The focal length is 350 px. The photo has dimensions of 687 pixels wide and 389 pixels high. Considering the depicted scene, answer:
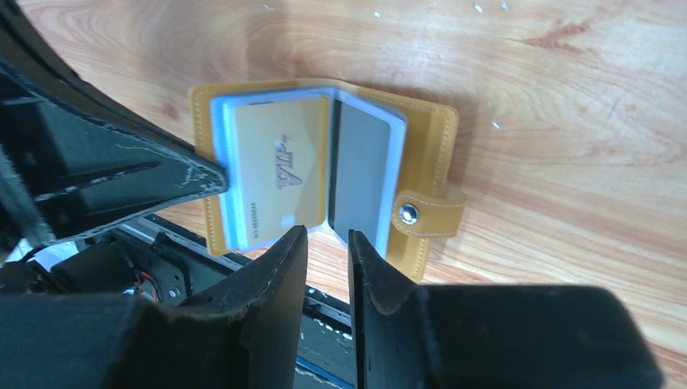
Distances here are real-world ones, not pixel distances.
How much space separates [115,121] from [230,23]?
10.6 centimetres

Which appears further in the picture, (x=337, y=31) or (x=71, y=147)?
(x=337, y=31)

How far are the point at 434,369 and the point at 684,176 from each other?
0.592 feet

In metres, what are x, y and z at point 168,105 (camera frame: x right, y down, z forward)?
(-0.136, -0.069, 0.274)

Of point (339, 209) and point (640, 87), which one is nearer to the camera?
point (640, 87)

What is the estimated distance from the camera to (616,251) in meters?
0.169

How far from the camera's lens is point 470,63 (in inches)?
6.51

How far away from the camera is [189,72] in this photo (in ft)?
0.816

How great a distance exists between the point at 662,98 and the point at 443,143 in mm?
86

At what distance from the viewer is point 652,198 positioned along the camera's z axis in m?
0.154

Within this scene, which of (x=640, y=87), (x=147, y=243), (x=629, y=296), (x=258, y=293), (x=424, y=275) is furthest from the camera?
(x=147, y=243)

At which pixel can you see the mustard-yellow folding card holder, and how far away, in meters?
[324, 162], 0.213 meters

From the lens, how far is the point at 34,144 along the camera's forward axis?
140 millimetres

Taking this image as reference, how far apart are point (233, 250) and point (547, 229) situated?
174mm

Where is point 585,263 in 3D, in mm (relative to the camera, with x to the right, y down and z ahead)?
(127, 37, 178)

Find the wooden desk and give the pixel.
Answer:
(567, 81)

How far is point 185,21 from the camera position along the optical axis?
232 millimetres

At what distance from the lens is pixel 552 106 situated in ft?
0.515

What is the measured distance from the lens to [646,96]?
141mm
